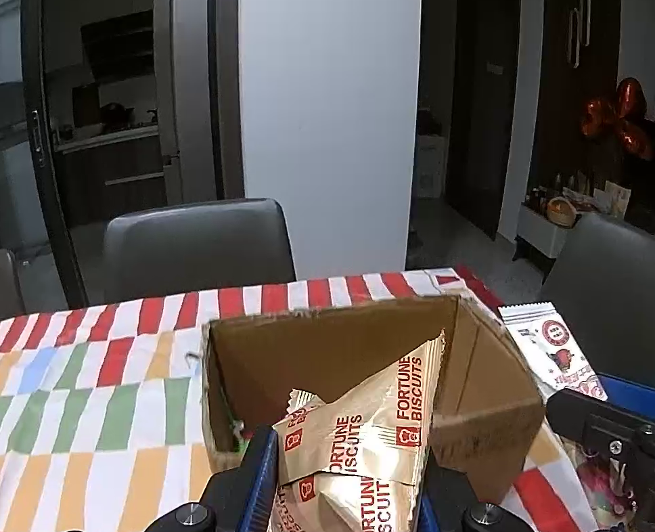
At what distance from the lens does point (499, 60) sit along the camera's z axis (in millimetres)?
2535

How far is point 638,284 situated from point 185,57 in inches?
59.11

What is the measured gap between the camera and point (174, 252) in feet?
2.47

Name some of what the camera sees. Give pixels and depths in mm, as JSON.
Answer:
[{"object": "open cardboard box", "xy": [485, 432], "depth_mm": 234}, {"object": "checked tablecloth", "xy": [3, 480], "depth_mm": 308}]

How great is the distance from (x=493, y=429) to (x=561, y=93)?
2.57m

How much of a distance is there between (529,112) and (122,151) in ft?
9.62

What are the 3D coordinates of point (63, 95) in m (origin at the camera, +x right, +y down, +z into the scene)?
(-2.271, -1.590, 2.893)

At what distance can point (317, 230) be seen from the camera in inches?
58.54

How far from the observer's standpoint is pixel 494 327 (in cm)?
31.8

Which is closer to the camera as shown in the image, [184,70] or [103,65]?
[184,70]

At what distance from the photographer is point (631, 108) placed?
6.689ft

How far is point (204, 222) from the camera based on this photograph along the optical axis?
0.77 metres

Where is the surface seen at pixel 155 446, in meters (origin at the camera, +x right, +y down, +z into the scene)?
(-0.182, 0.182, 0.378)

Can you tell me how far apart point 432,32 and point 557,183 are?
1.79m

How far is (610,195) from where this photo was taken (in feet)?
7.30

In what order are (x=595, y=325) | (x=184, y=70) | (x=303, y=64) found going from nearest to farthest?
(x=595, y=325)
(x=303, y=64)
(x=184, y=70)

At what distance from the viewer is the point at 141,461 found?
35.9 centimetres

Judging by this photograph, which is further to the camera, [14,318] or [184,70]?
[184,70]
